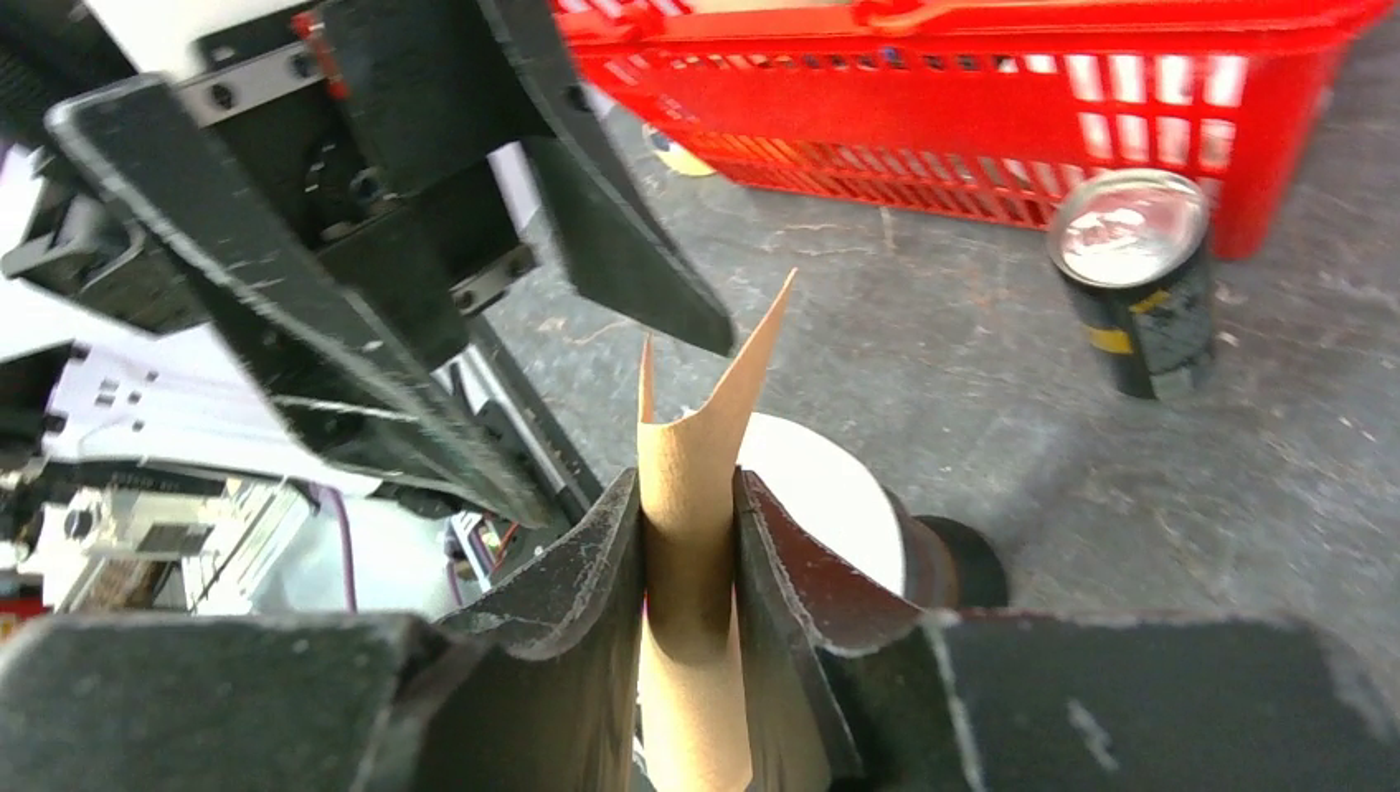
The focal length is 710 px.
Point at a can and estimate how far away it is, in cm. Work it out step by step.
Location: (1130, 226)
Opposite edges: (1067, 287), (1212, 281)
Size in the image = √((1212 - 1067)² + (287 - 281)²) = 145 px
Real size ≈ 5.9 cm
Depth = focal length × real size / size in the image = 710 × 5.9 / 145 = 28.9 cm
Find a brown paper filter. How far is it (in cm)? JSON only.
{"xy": [687, 449], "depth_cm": 12.0}
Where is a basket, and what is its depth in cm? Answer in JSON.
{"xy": [940, 106], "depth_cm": 33.7}
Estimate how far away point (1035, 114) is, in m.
0.312
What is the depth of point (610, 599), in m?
0.083
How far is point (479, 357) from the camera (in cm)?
75.8
